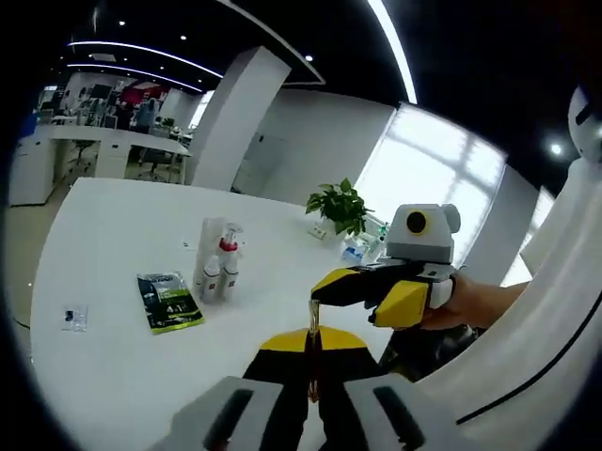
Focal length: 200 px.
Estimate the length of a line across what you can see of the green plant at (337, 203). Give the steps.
Actual span ≈ 31.5 cm
Opposite edges: (321, 192), (364, 221)
Span in the image = sqrt((364 - 321)^2 + (221 - 192)^2) = 52 px
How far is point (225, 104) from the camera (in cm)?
196.5
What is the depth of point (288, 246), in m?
0.848
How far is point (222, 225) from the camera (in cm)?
36.0
